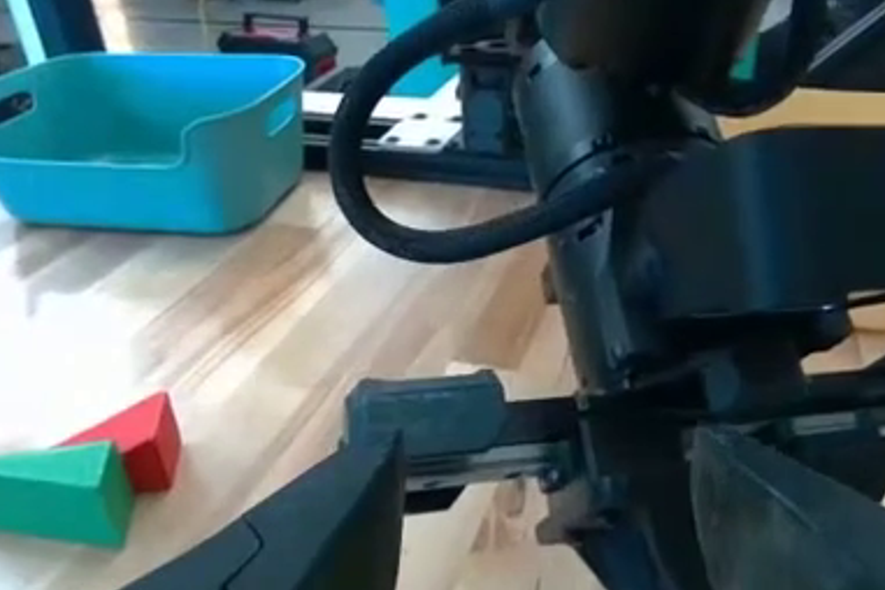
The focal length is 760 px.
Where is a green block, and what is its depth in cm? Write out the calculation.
Location: (52, 495)
Opposite edges: (30, 454), (42, 537)
Apparent size = sqrt((42 - 30)^2 + (537 - 454)^2) = 84 px
Physical size ≈ 3.1 cm
Depth = focal length * physical size / apparent size = 760 * 3.1 / 84 = 28.0 cm
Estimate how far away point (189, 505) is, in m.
0.282
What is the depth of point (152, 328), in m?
0.387
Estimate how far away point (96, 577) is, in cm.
25.5
